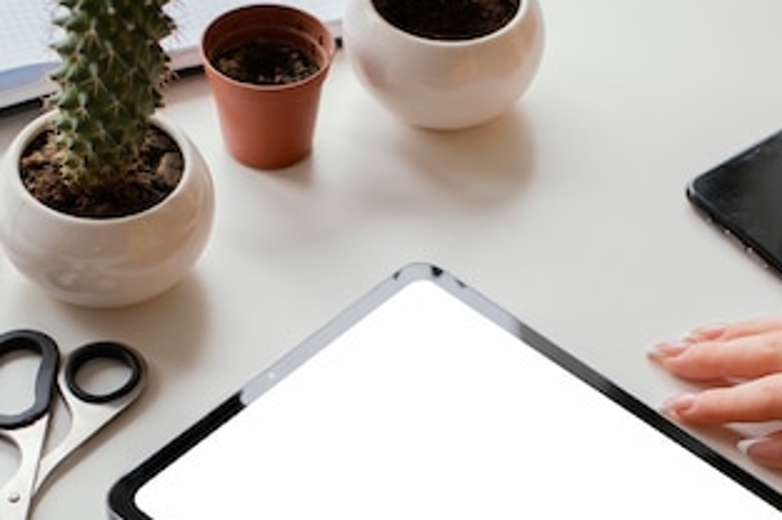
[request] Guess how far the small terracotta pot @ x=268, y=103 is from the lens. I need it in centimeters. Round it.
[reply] 119 centimeters
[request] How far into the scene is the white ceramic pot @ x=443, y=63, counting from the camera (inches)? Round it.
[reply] 48 inches
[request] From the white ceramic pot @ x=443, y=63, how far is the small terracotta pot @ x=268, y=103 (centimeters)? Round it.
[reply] 8 centimeters
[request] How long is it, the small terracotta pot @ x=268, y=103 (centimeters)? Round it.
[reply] 7 centimeters
